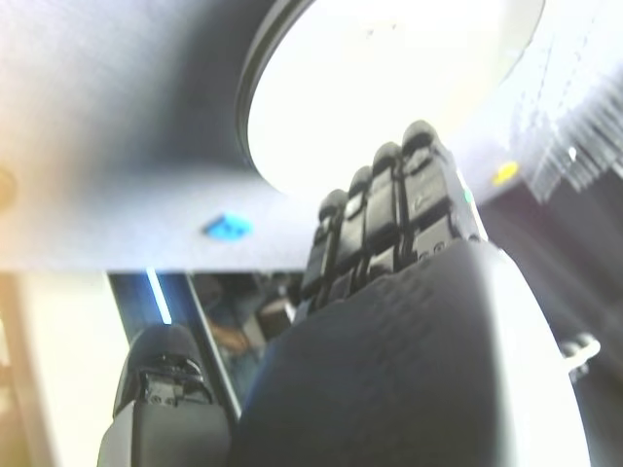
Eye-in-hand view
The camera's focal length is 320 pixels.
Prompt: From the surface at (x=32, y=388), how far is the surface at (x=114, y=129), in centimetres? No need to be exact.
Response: 41cm

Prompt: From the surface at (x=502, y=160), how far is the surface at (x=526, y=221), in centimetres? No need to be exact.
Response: 38cm

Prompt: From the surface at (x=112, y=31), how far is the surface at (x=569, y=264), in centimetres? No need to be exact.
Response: 103cm

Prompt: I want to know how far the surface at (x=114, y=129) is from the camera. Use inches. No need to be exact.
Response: 6in

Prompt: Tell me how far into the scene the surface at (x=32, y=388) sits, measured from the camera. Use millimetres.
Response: 381mm

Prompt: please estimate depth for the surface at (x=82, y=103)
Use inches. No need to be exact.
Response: 6in

